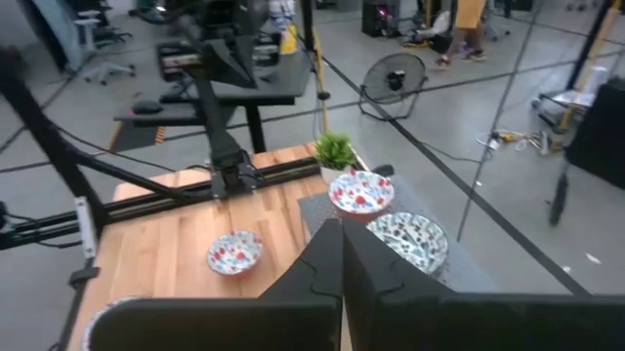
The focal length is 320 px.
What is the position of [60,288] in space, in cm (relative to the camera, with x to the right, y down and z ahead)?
(-136.7, 60.6, 171.6)

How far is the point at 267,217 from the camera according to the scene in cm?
83.8

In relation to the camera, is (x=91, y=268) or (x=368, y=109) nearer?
(x=91, y=268)

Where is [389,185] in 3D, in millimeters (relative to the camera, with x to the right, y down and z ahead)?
(148, 15, 592)

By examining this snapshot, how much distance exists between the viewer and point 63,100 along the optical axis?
3.741 metres

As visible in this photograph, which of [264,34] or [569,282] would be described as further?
[569,282]

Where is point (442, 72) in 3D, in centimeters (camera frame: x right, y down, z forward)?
(155.6, -123.1, 369.3)

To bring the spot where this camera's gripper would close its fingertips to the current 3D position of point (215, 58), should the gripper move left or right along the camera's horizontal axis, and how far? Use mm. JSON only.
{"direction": "left", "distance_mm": 138}

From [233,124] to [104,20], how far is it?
268.5 centimetres

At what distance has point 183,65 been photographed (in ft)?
1.403

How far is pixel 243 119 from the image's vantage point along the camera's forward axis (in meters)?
3.115

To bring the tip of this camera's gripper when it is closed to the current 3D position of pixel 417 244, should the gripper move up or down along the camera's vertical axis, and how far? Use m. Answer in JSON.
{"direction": "down", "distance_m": 0.083}

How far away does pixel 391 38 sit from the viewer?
4.870 metres

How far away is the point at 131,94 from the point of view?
3.771 meters

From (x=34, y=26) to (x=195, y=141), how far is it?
10.583ft

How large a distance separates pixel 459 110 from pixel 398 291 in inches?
130.10

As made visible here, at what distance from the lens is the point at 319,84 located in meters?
1.501

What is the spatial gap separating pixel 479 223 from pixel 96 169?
6.303 feet

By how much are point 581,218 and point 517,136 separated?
92.4 cm

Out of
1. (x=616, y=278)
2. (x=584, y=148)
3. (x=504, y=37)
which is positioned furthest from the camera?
(x=504, y=37)

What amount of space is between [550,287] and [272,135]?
2189 mm

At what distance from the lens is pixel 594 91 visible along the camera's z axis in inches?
100.20

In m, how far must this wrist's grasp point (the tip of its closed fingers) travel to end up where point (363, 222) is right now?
0.464

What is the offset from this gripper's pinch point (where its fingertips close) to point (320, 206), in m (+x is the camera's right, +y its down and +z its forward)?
(0.011, 0.039, 0.526)

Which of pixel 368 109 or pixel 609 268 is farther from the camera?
pixel 368 109

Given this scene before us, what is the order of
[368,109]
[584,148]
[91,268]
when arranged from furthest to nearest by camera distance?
[368,109], [584,148], [91,268]

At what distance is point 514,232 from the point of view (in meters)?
1.811
